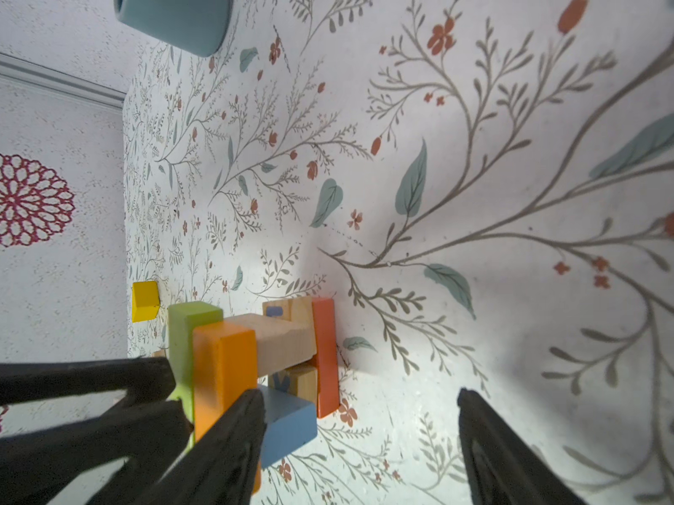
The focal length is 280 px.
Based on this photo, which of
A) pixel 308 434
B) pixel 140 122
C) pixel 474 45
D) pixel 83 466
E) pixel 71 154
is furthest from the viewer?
pixel 71 154

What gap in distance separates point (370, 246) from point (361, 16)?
0.385 ft

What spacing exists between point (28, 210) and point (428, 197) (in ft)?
2.71

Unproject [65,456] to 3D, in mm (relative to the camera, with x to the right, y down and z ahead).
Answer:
(-69, 49, 80)

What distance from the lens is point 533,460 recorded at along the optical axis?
0.06 metres

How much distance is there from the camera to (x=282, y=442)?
12.3 centimetres

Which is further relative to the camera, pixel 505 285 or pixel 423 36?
pixel 423 36

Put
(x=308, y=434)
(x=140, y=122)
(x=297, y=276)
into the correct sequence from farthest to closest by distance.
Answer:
(x=140, y=122) → (x=297, y=276) → (x=308, y=434)

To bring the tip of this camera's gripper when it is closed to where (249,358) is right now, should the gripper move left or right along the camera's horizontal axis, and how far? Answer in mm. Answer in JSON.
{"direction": "left", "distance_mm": 40}

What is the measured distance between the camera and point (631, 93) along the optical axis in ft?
0.24

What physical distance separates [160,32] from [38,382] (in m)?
0.27

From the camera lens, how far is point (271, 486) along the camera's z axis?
8.85 inches

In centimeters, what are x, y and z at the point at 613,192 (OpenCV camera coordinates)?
(8.4, -1.7, 7.8)

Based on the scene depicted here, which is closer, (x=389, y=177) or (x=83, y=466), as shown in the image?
(x=83, y=466)

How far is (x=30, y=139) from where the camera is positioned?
24.84 inches

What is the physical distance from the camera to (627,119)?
0.07 metres

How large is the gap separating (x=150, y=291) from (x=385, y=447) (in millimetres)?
437

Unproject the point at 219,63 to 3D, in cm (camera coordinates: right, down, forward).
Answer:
(-11.5, -17.5, 28.7)

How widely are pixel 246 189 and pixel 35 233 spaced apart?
2.131ft

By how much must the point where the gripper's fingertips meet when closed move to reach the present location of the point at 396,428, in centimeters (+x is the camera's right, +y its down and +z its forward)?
(2.2, 3.3, 4.4)

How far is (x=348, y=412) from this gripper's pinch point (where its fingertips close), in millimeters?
77

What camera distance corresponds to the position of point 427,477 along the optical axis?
4.97 inches

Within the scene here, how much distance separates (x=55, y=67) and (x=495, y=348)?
913 millimetres

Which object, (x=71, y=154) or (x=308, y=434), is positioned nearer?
(x=308, y=434)

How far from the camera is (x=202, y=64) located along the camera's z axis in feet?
1.05

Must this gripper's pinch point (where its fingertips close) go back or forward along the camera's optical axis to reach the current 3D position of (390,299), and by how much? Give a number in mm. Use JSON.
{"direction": "forward", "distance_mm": 44}

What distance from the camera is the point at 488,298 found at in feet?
0.34
